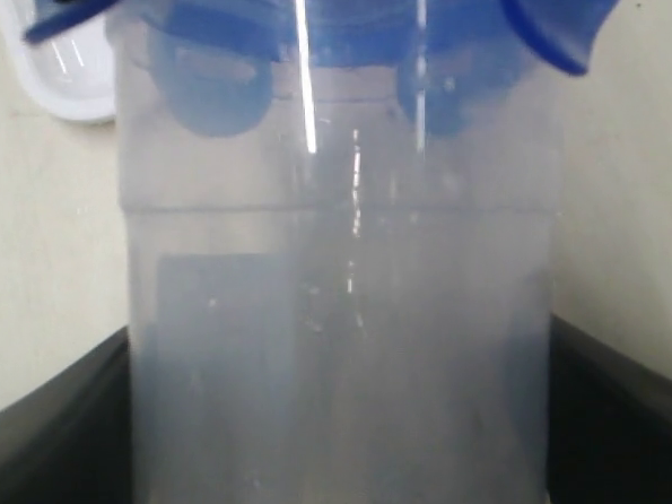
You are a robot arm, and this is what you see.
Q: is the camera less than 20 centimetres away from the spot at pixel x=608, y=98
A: Yes
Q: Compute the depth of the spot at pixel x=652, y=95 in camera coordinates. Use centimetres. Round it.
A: 15 centimetres
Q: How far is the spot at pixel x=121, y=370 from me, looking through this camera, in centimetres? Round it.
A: 10 centimetres
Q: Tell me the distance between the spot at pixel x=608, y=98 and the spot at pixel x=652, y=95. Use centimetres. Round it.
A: 1 centimetre
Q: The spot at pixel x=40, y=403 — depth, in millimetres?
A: 84 millimetres
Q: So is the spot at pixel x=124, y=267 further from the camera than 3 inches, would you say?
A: Yes
